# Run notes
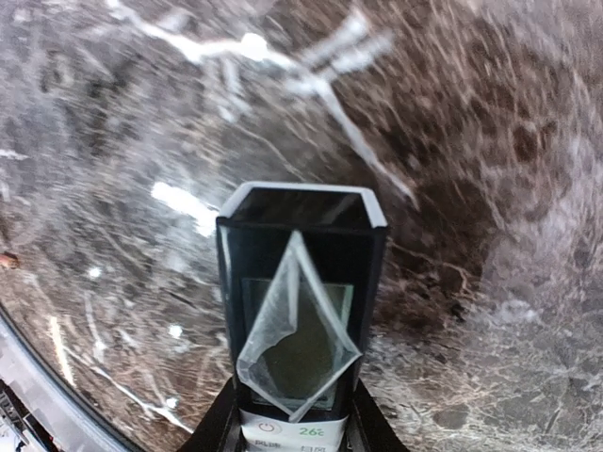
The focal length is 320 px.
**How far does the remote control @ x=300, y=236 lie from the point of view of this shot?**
5.7 centimeters

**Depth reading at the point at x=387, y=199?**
9.1 centimeters

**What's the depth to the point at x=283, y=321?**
6.2 centimeters

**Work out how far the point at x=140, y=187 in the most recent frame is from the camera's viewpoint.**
12.4 centimeters

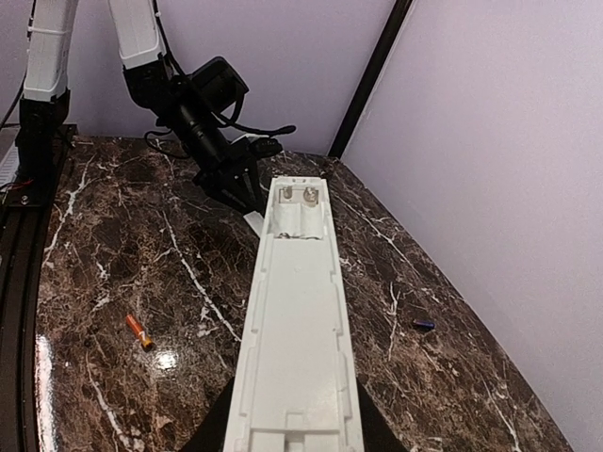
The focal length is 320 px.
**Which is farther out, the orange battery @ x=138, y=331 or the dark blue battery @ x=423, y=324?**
the dark blue battery

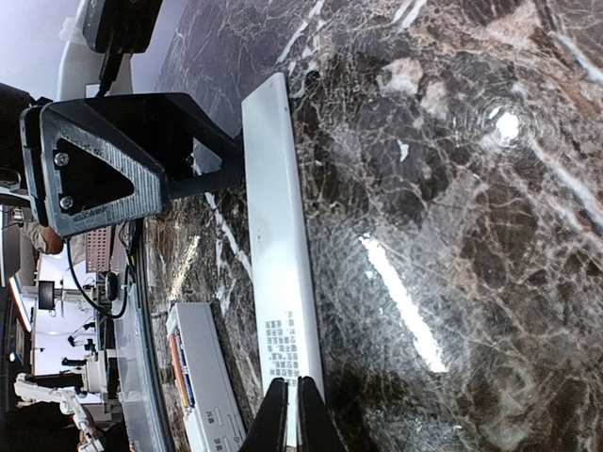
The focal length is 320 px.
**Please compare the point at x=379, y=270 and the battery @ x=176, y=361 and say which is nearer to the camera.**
the point at x=379, y=270

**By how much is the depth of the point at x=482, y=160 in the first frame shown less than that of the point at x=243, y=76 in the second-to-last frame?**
62.2 centimeters

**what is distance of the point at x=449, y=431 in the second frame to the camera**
33.2 centimeters

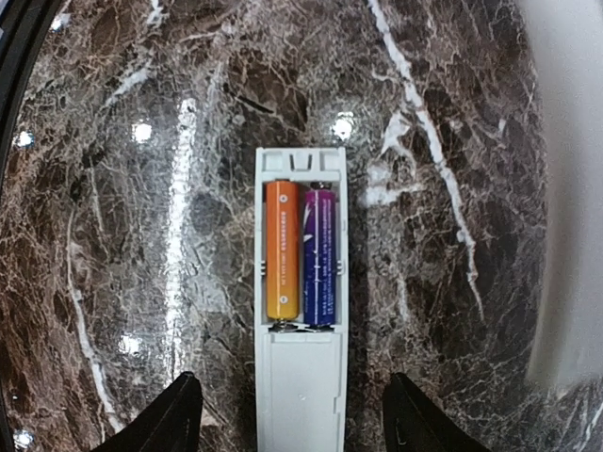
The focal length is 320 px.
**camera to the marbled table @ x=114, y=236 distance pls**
12.3 centimeters

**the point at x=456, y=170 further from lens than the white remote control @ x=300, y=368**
yep

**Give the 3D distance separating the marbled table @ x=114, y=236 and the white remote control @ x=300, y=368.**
9.2 centimeters

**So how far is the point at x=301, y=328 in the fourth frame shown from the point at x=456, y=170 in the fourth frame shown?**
9.0 centimeters

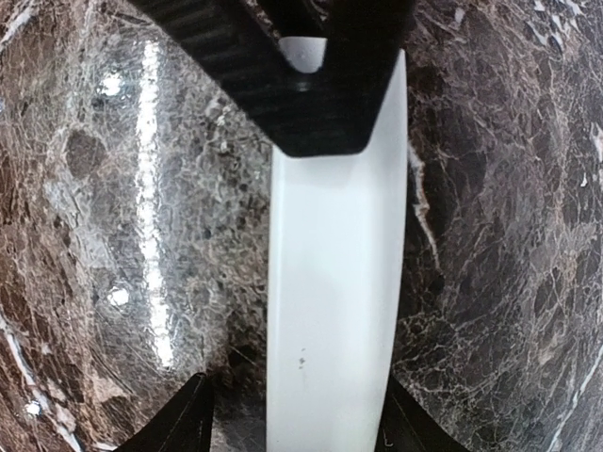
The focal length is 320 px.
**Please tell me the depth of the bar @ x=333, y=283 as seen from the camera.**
6.5 centimeters

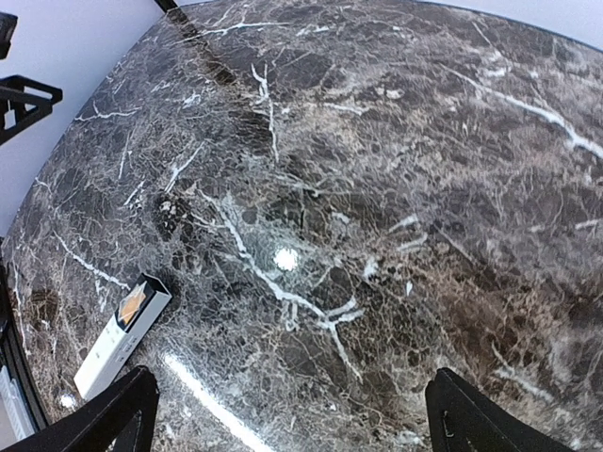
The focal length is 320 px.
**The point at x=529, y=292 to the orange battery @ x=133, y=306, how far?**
31.3 centimeters

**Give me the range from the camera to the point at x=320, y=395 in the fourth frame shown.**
9.2 centimeters

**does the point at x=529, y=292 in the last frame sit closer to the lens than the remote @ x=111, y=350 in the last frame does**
yep

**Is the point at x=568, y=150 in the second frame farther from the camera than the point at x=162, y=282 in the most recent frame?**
yep

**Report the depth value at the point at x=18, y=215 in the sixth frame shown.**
54.0 centimeters

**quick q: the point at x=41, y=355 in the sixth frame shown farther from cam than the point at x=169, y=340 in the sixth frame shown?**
yep

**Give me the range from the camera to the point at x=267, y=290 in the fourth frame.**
9.6 centimeters

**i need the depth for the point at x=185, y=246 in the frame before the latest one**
9.2 centimeters

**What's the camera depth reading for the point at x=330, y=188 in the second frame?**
74.5 centimeters

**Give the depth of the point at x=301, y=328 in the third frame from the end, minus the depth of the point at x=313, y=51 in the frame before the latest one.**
3.5 centimeters

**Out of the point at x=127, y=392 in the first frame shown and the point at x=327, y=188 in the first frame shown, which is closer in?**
the point at x=327, y=188 in the first frame shown

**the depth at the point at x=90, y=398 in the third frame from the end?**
11.5 centimeters

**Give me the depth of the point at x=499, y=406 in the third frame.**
5.1 centimeters

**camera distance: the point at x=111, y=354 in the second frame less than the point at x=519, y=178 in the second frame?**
yep

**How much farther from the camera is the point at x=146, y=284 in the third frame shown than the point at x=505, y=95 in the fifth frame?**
27.2 centimeters

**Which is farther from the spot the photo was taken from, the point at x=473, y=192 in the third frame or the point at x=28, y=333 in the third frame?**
the point at x=28, y=333 in the third frame

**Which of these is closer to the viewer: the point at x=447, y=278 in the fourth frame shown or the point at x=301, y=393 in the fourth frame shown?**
the point at x=301, y=393 in the fourth frame shown

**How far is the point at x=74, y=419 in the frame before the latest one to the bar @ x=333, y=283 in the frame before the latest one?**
12.7 centimeters

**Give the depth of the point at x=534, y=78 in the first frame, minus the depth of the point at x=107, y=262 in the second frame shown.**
-30.3 centimeters

